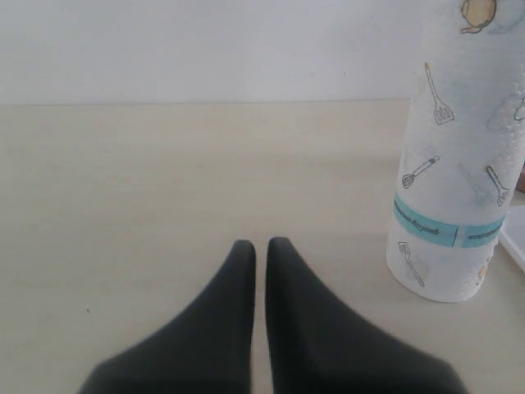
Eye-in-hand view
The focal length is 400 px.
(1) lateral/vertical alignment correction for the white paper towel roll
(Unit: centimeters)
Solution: 13 centimeters to the right, 0 centimeters up
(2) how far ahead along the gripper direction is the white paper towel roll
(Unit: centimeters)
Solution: Around 15 centimeters
